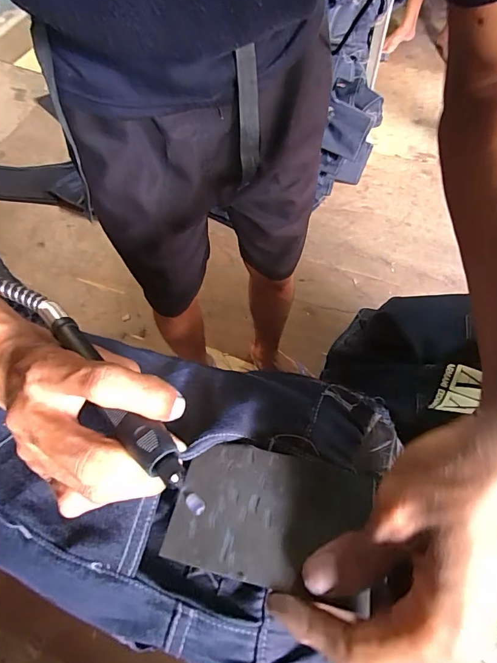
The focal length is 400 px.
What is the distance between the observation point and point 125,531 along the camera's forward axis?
24.3 cm

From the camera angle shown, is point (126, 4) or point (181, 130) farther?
point (181, 130)

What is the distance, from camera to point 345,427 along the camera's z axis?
27.7 centimetres

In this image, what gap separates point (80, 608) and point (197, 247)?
552mm

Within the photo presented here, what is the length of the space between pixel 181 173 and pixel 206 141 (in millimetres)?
57

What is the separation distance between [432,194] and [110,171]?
4.273 feet

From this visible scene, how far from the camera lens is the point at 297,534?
0.222m

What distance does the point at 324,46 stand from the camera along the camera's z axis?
1.525 feet

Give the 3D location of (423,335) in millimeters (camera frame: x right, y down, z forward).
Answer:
(311, 6, 694)

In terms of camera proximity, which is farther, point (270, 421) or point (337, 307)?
point (337, 307)

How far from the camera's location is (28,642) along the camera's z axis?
1035mm

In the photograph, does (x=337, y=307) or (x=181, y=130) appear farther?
(x=337, y=307)

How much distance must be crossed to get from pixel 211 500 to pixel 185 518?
18 millimetres

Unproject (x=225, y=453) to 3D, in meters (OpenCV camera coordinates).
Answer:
(-0.014, 0.075, 0.255)

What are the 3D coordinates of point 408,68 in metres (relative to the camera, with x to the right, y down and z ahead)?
(0.807, -1.322, 1.905)

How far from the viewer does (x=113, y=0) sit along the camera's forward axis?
23.9 centimetres

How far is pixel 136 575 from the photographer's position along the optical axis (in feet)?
0.781

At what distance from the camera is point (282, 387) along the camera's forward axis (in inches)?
11.54

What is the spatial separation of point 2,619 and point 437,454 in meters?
1.279

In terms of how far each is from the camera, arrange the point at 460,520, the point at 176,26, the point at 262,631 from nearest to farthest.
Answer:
1. the point at 460,520
2. the point at 262,631
3. the point at 176,26

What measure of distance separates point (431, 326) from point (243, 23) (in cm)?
56.1

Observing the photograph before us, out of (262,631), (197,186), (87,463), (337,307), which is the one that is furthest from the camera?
(337,307)

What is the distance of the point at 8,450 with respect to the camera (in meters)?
0.297
